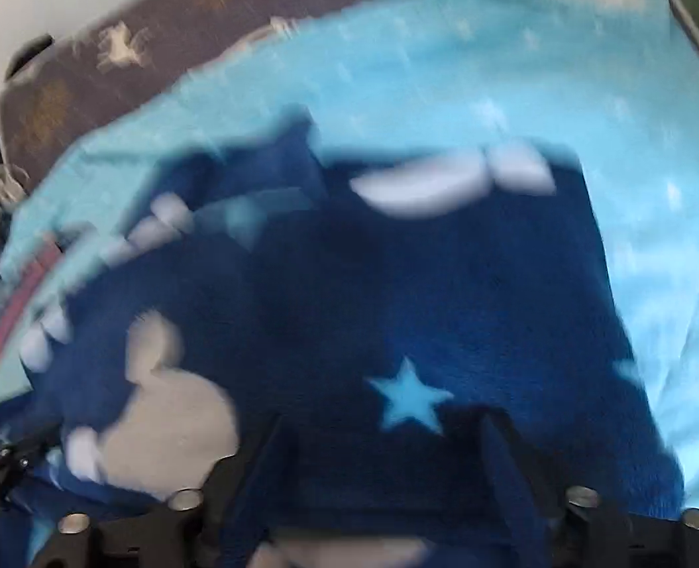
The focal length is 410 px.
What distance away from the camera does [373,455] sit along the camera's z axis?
0.366 ft

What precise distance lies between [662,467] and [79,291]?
276mm

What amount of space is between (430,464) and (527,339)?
0.051m

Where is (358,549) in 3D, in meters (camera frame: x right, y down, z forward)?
(0.001, 0.077, 0.100)

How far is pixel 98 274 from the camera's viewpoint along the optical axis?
19.6 cm

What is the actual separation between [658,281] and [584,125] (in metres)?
0.156

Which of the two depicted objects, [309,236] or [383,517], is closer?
[383,517]

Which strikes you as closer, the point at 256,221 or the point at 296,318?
the point at 296,318

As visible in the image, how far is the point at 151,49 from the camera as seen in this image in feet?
2.681

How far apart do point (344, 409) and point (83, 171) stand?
3.264ft

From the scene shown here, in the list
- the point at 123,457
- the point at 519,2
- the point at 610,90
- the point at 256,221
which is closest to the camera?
the point at 123,457

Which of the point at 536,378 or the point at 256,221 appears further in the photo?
the point at 256,221

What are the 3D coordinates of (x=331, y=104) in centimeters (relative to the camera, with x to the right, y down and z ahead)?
(-3.0, -25.8, 54.6)

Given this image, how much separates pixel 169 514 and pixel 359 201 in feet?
0.475

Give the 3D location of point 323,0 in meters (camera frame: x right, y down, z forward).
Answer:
(-0.062, -0.540, 0.638)

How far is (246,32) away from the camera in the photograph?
70.0 centimetres

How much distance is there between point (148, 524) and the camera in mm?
65

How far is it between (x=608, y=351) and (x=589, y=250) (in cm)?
4.8

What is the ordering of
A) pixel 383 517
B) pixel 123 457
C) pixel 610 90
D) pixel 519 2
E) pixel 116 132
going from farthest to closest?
pixel 116 132 → pixel 519 2 → pixel 610 90 → pixel 123 457 → pixel 383 517

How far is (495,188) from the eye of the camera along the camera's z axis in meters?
0.170

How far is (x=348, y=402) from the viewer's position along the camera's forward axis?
12.2 cm

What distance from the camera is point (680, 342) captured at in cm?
13.8

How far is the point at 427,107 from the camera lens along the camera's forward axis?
1.078 feet
